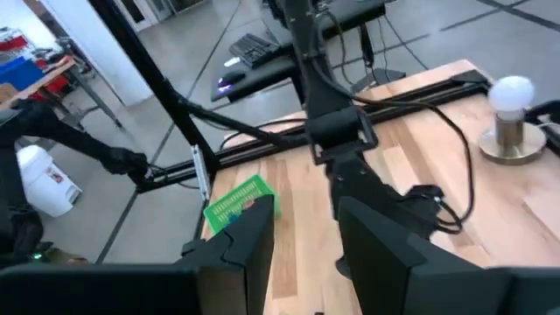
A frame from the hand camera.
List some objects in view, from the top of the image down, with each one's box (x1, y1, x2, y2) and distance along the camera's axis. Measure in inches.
black desk: [211, 0, 387, 103], 40.6 in
black keyboard: [229, 33, 281, 68], 49.5 in
blue plastic bin: [0, 57, 45, 91], 120.3 in
wooden workbench: [0, 58, 75, 110], 136.3 in
wooden workbench: [213, 60, 560, 315], 17.4 in
black computer mouse: [219, 70, 246, 88], 45.2 in
lamp with white bulb: [480, 76, 546, 165], 20.0 in
white bucket: [17, 145, 81, 217], 103.5 in
green plastic basket: [203, 175, 281, 234], 26.3 in

